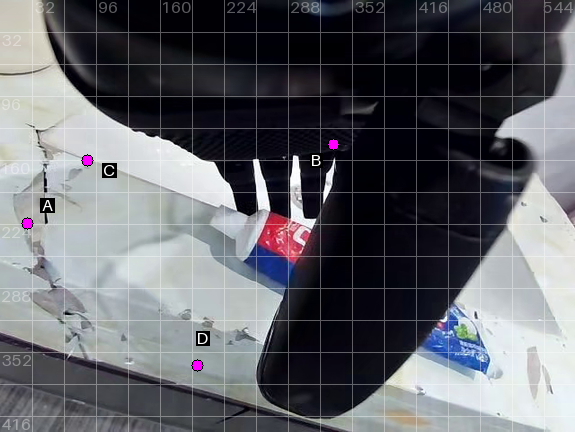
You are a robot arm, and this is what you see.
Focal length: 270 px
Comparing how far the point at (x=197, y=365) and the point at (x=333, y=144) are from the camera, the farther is the point at (x=197, y=365).
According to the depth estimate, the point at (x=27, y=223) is 178mm from the camera.
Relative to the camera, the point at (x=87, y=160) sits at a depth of 224mm.
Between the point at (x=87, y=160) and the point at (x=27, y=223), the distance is 70mm.
